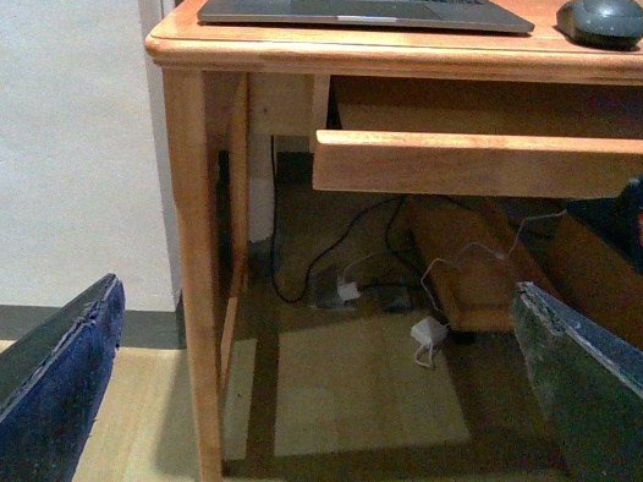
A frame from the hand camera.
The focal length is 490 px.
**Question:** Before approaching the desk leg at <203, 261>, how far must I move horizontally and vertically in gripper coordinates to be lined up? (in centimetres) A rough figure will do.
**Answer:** left by 8 centimetres, down by 26 centimetres

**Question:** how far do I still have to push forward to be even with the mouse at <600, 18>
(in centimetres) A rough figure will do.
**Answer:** 35 centimetres

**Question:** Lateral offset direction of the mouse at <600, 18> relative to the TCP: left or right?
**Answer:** right

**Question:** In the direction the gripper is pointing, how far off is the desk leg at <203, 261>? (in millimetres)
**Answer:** 351 millimetres

